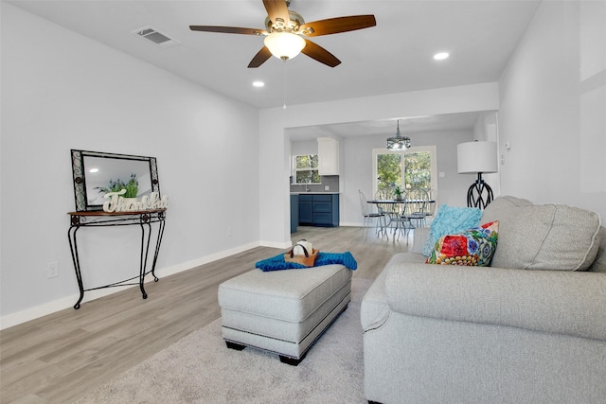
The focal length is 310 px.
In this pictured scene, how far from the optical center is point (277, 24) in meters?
2.13

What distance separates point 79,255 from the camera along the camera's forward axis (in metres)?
2.74

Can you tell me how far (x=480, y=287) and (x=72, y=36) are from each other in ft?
11.8

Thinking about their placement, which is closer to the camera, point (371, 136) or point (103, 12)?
point (103, 12)

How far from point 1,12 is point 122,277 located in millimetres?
2361

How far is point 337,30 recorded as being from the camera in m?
2.19

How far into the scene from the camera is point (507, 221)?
4.98 ft

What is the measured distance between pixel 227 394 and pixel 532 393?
126cm

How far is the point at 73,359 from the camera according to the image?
1845 mm

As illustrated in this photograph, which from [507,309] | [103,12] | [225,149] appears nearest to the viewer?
[507,309]

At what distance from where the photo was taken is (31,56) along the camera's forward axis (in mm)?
2465

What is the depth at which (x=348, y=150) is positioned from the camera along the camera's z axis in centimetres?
839

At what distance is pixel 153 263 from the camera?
3.29 meters

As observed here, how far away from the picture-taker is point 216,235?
438 cm

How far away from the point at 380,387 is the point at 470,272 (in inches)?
24.5

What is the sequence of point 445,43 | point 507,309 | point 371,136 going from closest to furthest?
point 507,309, point 445,43, point 371,136

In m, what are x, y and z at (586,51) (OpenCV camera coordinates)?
(1.61, -0.86, 1.75)

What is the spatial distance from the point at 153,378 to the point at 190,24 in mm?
2662

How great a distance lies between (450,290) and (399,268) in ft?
0.63

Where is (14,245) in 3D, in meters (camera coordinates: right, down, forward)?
(-2.19, 0.33, 2.34)

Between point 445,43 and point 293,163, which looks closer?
point 445,43

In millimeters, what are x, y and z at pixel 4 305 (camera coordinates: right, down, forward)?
(-2209, 763, 2281)

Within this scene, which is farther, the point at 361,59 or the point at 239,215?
the point at 239,215
